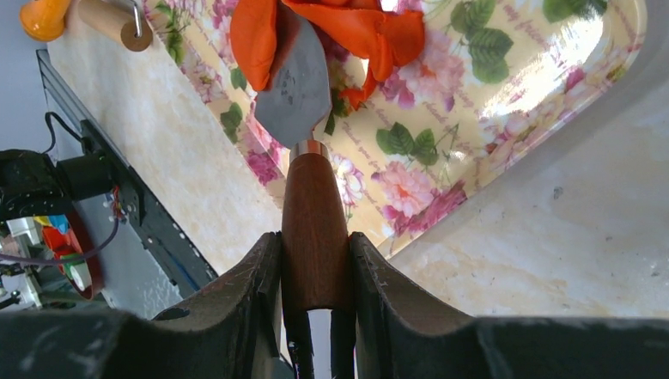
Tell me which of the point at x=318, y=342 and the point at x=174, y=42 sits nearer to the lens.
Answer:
The point at x=318, y=342
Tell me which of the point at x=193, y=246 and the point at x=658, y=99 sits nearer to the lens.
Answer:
The point at x=658, y=99
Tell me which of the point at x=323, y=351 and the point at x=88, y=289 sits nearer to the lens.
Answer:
The point at x=323, y=351
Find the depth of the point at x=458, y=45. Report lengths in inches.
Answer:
Around 6.4 inches
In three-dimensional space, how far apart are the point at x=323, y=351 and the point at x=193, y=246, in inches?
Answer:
Around 15.2 inches
